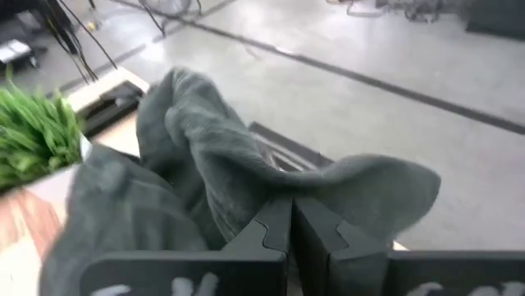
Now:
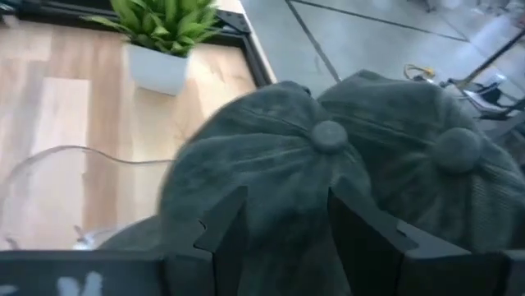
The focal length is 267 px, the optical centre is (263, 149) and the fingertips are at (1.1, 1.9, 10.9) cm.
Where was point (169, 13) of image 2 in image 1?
[28, 142]
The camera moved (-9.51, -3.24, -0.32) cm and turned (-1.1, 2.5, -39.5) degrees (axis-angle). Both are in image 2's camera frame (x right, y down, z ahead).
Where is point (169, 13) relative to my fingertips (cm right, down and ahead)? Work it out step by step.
Same point in image 1: (28, 142)
Lens distortion: small
With the camera's turn undone = (28, 142) rotated by (1.1, -2.5, 39.5) degrees = (69, -22)
Parallax in x = 69 − 169 = -100 px
Pixels from centre = 69 − 263 = -194 px
Depth = (focal length × move right − pixels from centre × move ahead) ÷ parallax = (267 × (-9.51) − (-194) × (-0.32)) ÷ (-100) = (-2539.17 − 62.08) ÷ (-100) = -2601.25 ÷ (-100) = 26.0 cm
Right of the camera ≈ -9.3 cm
Down from the camera ≈ -13.3 cm
Offset = (right, down, depth) − fingertips = (-9.3, -13.3, 26.0) − (1.1, 1.9, 10.9) = (-10.4, -15.2, 15.1) cm
Between the fingers? no
